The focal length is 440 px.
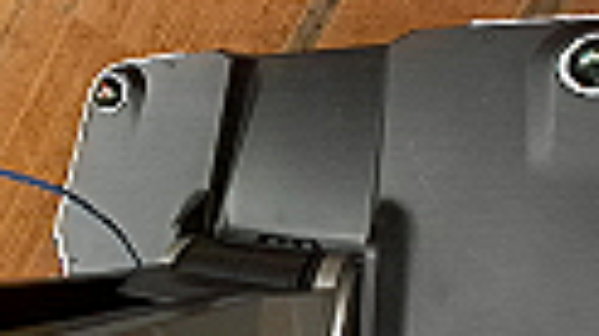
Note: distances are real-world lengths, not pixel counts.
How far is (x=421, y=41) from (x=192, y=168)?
28.4cm

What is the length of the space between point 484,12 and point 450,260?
47.3cm

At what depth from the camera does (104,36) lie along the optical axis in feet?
3.246

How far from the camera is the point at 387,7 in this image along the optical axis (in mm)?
749

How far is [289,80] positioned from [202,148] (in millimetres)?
133

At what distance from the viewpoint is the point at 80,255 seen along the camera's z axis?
0.540m

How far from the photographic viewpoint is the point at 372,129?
18.57 inches

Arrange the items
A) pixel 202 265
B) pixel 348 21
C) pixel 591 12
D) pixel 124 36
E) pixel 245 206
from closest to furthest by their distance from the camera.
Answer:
pixel 202 265 → pixel 245 206 → pixel 591 12 → pixel 348 21 → pixel 124 36

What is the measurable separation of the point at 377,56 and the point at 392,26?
270 millimetres

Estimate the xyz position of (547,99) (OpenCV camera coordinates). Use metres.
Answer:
(0.213, -0.059, 0.395)

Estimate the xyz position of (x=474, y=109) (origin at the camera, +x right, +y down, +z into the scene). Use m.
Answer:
(0.159, -0.053, 0.412)

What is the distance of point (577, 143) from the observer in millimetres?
382

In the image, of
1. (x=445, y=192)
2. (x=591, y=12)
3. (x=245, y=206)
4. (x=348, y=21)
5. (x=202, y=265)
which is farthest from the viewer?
(x=348, y=21)

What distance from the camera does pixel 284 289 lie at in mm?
310

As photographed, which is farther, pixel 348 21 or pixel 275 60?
pixel 348 21

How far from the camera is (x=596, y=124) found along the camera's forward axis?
38.0cm

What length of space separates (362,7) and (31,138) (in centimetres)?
80.4

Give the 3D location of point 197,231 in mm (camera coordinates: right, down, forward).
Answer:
(-114, 71, 484)

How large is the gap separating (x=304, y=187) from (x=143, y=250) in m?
0.203

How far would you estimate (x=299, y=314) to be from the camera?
0.294 metres

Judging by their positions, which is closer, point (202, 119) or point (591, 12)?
point (202, 119)

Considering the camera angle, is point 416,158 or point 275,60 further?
point 275,60

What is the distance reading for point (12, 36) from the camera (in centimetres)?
111.5
